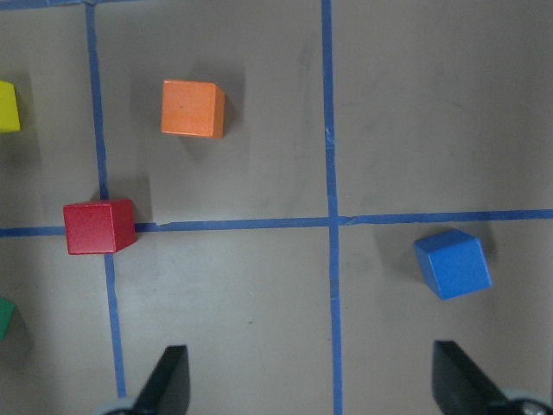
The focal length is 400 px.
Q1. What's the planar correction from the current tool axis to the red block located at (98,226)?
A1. left 18.4 centimeters and up 1.4 centimeters

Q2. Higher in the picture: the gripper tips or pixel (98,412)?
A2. the gripper tips

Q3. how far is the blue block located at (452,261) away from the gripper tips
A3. 26.1 centimeters

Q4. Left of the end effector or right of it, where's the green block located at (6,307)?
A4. left

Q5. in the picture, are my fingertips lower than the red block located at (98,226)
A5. yes

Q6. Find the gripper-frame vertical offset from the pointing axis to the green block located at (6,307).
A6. down 8.3 centimeters

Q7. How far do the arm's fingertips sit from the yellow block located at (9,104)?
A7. 41.7 centimeters

